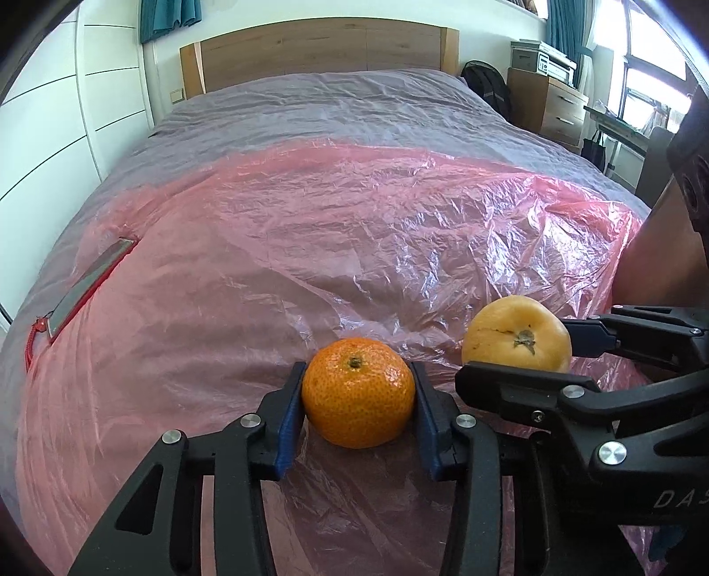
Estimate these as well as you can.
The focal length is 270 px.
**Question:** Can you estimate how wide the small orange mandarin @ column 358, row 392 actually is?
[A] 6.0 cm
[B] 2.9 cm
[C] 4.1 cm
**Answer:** C

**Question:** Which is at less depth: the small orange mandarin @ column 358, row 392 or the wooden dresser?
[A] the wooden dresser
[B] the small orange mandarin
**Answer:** B

